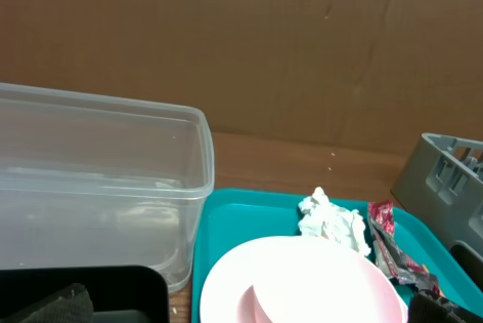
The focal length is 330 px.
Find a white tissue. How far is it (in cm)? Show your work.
Pixel: (328, 221)
Edge pixels: (299, 207), (364, 229)
Apparent span = √((364 - 299)² + (229 - 207)²) = 69 px
True span ≈ 8.2 cm
Depth = focal length × true span / apparent span = 330 × 8.2 / 69 = 39.2 cm
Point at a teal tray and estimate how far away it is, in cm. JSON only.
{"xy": [247, 214], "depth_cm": 41.0}
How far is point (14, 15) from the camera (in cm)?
48.8
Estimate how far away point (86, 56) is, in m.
0.528
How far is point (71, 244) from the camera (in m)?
0.252
